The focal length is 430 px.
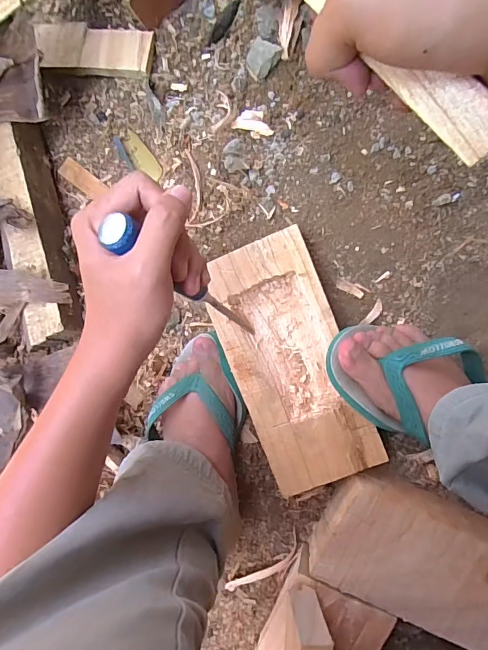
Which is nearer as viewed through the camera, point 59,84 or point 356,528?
point 356,528

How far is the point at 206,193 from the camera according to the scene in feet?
1.631

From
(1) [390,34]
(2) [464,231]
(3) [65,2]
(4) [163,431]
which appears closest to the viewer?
(1) [390,34]

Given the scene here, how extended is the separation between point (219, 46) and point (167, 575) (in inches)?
20.72

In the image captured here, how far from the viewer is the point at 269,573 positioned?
0.517 m

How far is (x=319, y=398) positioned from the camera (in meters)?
0.446

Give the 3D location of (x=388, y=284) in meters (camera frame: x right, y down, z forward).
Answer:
(0.158, -0.045, 0.466)

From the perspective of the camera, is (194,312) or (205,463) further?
(194,312)

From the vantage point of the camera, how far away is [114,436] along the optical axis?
47.1 cm

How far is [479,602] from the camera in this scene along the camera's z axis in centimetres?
42.8

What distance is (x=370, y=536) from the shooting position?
0.437 meters

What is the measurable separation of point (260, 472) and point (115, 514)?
0.854ft

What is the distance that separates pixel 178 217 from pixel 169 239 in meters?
0.014

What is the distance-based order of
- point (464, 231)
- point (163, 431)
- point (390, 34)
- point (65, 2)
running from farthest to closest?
1. point (65, 2)
2. point (163, 431)
3. point (464, 231)
4. point (390, 34)

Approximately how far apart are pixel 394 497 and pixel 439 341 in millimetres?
166

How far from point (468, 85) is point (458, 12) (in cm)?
3.6

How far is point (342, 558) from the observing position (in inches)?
17.60

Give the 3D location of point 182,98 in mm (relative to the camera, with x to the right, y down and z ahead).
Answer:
(-72, -268, 504)

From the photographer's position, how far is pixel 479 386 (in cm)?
38.2

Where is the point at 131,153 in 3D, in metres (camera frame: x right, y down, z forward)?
(-0.139, -0.212, 0.526)

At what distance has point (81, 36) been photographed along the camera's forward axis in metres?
0.519

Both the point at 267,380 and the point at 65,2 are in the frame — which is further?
the point at 65,2

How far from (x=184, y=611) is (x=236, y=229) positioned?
37.2 cm
